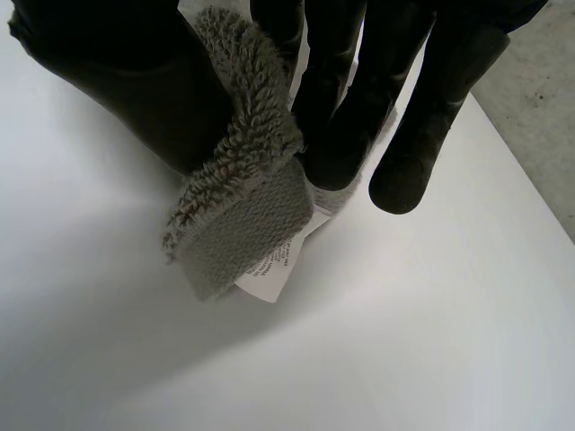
Query: Estimate the distance between the camera and the spot at pixel x=527, y=174. (Unit: centimetres)
Result: ~59.0cm
Query: depth of the spot at pixel x=373, y=392
(Unit: centimetres)
Result: ~20.6cm
Query: The spot at pixel x=543, y=393 vs the spot at pixel x=547, y=81: is the first one farther from the camera? Answer yes or no.
Result: no
Query: Looking at this photo, what's the depth of the spot at pixel x=28, y=250 in centimetres?
Result: ~14.5cm
Query: From the camera, how far is the spot at pixel x=519, y=226 in centimetres?
Result: ~46.0cm
Query: Judge whether the spot at pixel x=431, y=373 lies more than 16cm away from the camera. Answer yes or no.
Result: yes
